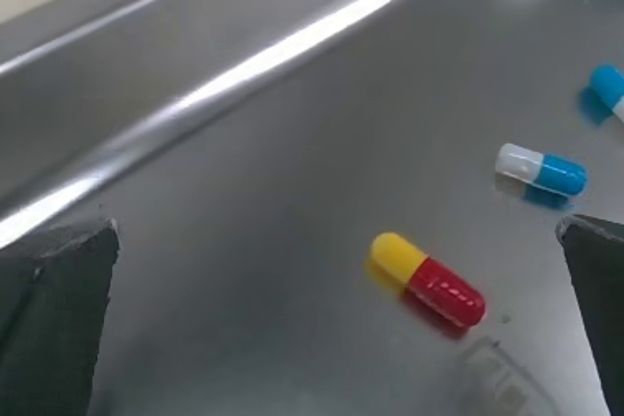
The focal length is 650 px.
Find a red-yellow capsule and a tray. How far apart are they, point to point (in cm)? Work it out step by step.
Red-yellow capsule: at (425, 278), depth ≈ 12.2 cm
Tray: at (304, 83), depth ≈ 15.5 cm
Difference in the image plane ≈ 4.7 cm
Depth difference = 15.5 - 12.2 = 3.3 cm
Total distance = sqrt(difference in the image plane^2 + depth difference^2) = sqrt(4.7^2 + 3.3^2) = 5.7 cm
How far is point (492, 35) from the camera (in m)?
0.171
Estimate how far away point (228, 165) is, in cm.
13.9
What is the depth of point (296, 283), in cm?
12.4
